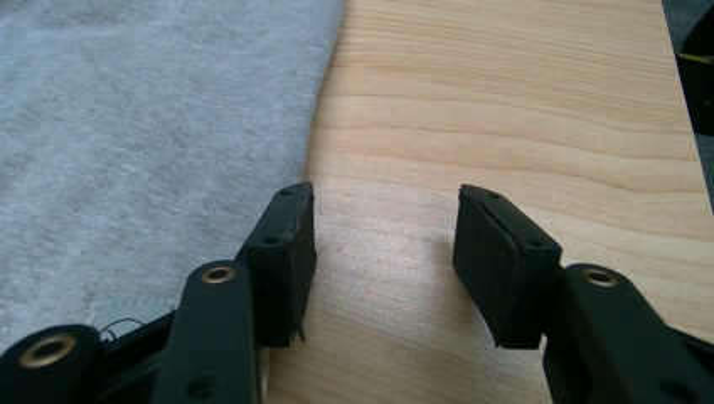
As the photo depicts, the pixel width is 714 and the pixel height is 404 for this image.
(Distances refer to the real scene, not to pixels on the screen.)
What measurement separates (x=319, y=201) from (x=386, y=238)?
0.084ft

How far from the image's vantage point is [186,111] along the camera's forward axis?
5.20 inches

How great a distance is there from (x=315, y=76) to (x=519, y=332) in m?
0.114

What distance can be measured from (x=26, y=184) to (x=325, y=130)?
0.100 metres

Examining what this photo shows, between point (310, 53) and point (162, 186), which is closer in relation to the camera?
point (162, 186)

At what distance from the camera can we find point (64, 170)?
0.388 ft

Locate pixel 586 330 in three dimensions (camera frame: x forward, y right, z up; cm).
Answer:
(5.6, 3.6, -2.0)

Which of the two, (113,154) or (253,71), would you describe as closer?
(113,154)

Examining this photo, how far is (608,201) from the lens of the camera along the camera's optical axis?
12.4 cm

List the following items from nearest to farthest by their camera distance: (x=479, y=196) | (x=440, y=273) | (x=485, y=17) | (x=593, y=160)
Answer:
(x=479, y=196) → (x=440, y=273) → (x=593, y=160) → (x=485, y=17)

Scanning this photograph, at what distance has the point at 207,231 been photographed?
0.104m

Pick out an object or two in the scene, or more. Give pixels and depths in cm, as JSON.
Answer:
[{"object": "small white label", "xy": [127, 317], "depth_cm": 9.0}, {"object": "cloth", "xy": [152, 127], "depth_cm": 12.7}]

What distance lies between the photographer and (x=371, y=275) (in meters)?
0.110

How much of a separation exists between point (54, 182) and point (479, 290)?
5.18 inches

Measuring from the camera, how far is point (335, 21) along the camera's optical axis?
6.30 inches

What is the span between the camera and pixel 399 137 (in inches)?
5.36

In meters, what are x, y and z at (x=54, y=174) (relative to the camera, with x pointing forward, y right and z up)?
(0.118, -0.098, 0.009)

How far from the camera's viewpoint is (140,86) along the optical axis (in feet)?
0.450
